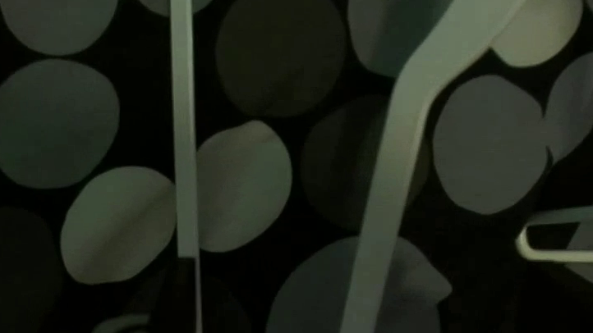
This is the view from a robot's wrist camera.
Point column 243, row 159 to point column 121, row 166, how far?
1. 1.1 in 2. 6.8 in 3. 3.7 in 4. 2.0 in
4
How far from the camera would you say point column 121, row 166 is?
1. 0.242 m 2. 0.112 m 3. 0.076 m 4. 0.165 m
1
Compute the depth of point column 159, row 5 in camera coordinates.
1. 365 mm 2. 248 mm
2
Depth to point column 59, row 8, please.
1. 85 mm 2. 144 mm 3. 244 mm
3
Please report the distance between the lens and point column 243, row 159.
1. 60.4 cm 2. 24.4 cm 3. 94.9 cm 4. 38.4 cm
2
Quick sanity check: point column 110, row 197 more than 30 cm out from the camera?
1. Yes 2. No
2
